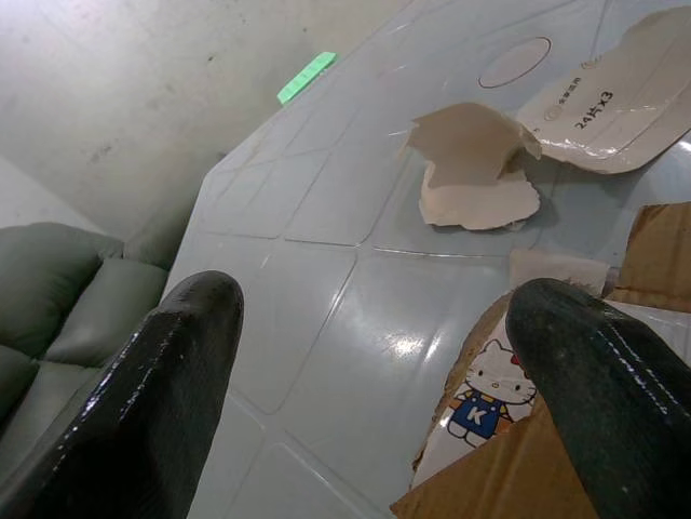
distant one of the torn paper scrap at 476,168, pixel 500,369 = The torn paper scrap at 476,168.
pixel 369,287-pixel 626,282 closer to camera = Pixel 626,282.
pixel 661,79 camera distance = 7.2 inches.
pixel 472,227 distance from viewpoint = 7.9 inches.
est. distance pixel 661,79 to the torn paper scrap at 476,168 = 3.2 inches.
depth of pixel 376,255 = 9.6 inches.
